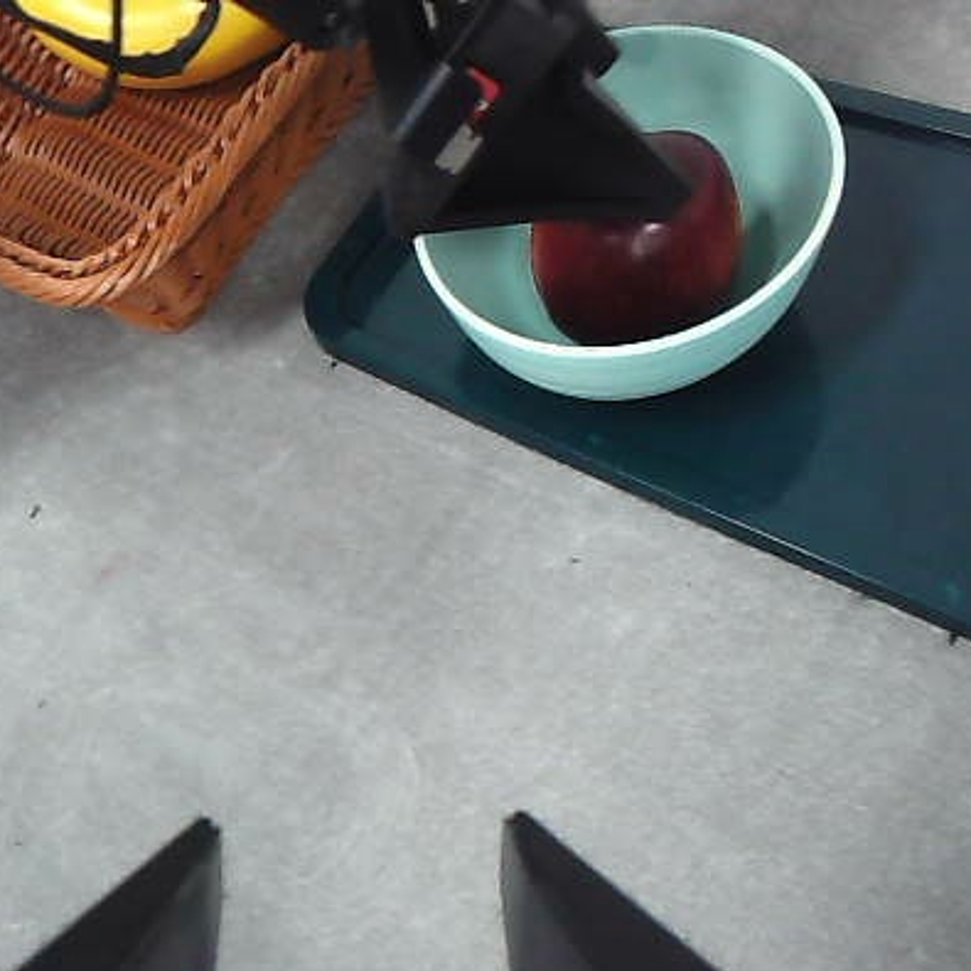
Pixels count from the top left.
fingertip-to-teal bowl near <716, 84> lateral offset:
4.2 inches right
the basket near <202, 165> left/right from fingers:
2.0 inches left
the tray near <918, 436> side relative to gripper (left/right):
right
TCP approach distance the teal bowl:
10.3 inches
